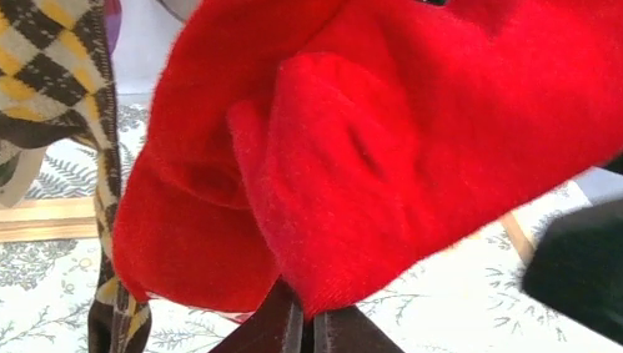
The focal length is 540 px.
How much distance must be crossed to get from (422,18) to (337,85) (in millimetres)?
27

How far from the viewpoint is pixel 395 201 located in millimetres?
106

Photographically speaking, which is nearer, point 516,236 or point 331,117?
point 331,117

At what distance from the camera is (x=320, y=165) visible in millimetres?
109

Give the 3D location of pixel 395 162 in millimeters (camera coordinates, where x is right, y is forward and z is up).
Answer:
(17, 110, 3)

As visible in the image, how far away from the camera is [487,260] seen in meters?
0.569

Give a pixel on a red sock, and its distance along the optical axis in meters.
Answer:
[438,137], 0.115 meters

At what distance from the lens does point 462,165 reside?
0.369ft

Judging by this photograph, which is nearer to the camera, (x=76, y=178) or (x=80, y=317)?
(x=80, y=317)

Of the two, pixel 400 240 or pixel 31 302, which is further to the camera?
pixel 31 302

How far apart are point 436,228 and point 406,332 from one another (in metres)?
0.406

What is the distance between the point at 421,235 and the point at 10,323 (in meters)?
0.403

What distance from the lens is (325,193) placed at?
0.106 m

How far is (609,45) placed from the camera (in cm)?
12.8

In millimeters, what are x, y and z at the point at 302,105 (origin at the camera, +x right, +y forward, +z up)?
(-2, 117, 15)

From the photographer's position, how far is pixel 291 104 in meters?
0.119

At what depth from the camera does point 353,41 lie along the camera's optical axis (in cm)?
12.6
